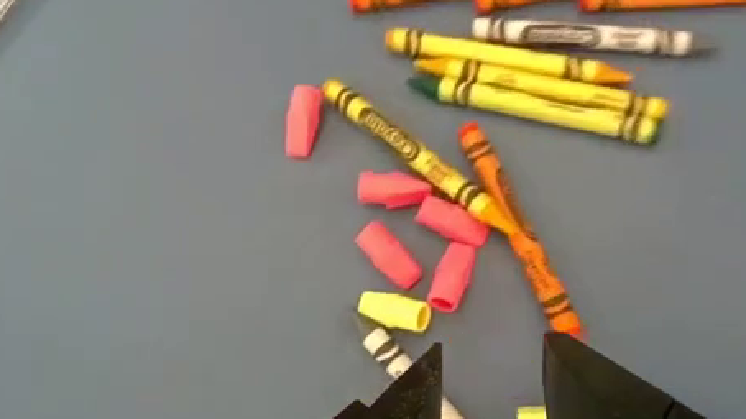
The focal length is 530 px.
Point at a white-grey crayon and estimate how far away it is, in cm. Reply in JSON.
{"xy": [521, 32], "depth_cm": 19.7}
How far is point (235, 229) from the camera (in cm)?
19.6
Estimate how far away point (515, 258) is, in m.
0.184
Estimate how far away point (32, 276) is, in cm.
19.9
